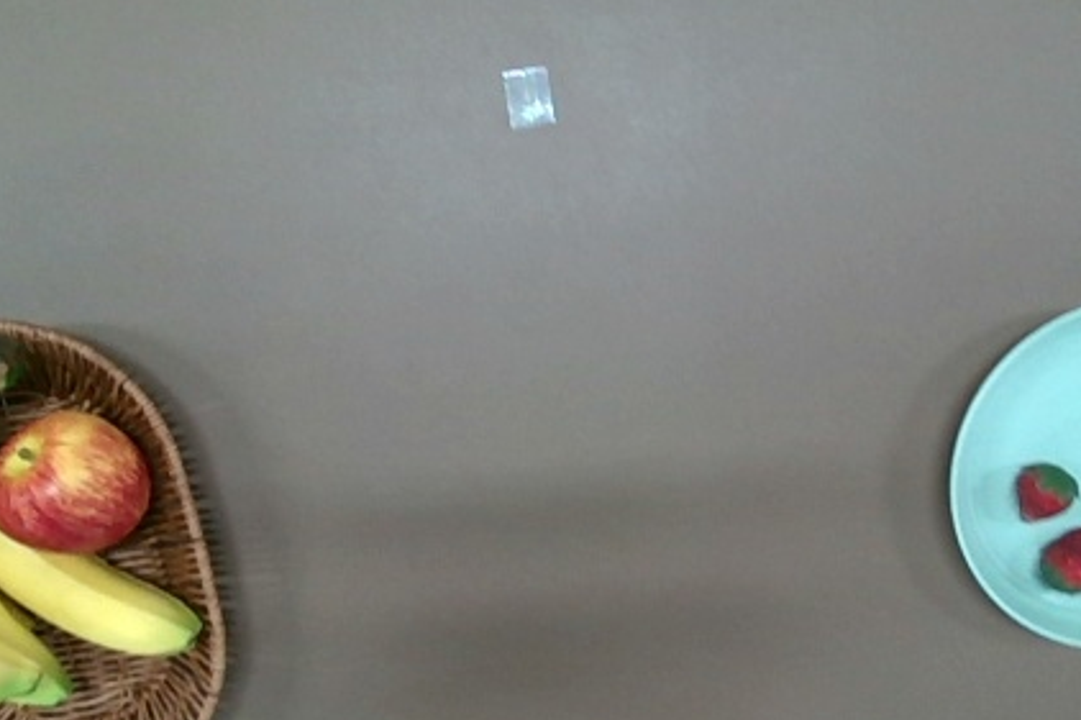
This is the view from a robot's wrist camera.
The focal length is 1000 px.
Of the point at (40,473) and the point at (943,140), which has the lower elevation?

The point at (943,140).

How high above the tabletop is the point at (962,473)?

0.017 metres.

